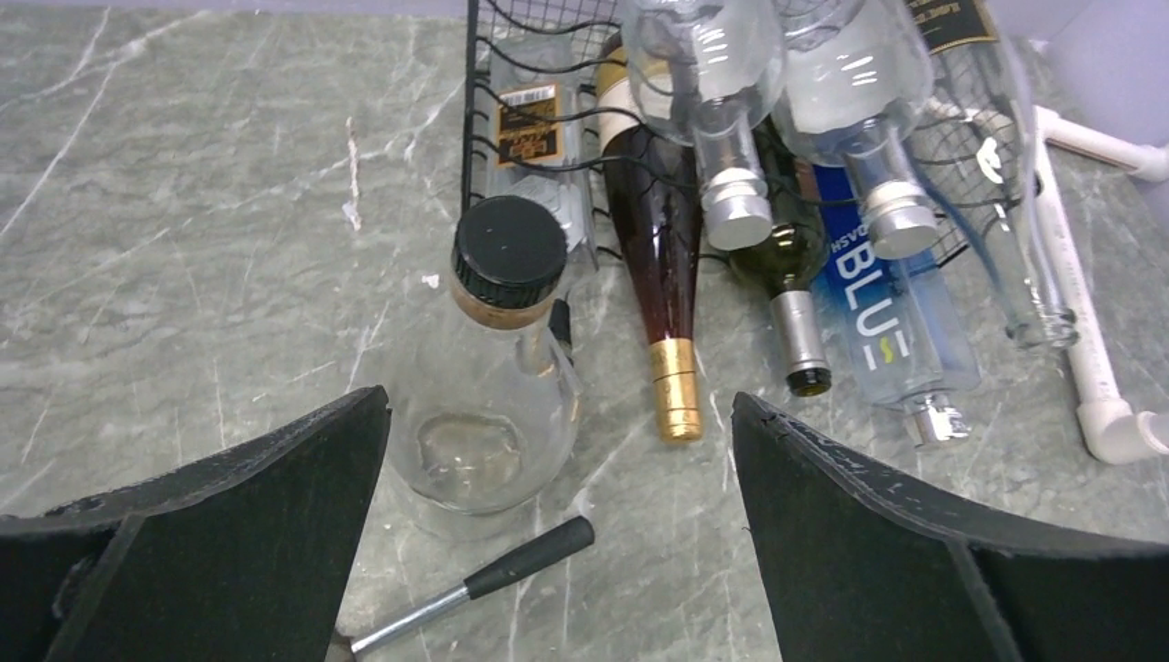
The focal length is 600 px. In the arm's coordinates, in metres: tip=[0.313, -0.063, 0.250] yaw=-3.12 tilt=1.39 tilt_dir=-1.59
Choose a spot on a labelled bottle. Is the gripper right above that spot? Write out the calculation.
Labelled bottle: at (914, 364)
Going straight down, the gripper lands at: (507, 504)
Gap right in the image ≈ 0.265 m
Gap up in the image ≈ 0.114 m
Image right, in the arm's axes = (cos(yaw), sin(yaw)) = (cos(-3.12), sin(-3.12)) = (-1.000, -0.022)
Image up, in the arm's axes = (-sin(yaw), cos(yaw)) = (0.022, -1.000)
Move = gap right × image right + gap up × image up = 0.265 × (-1.000, -0.022) + 0.114 × (0.022, -1.000) = (-0.262, -0.120) m
New position = tip + move = (0.313, -0.063) + (-0.262, -0.120) = (0.051, -0.183) m
Distance to move = √((-0.262)² + (-0.120)²) = 0.288 m
Lined up (within 0.02 m)? 0.288 ≥ 0.02, so no
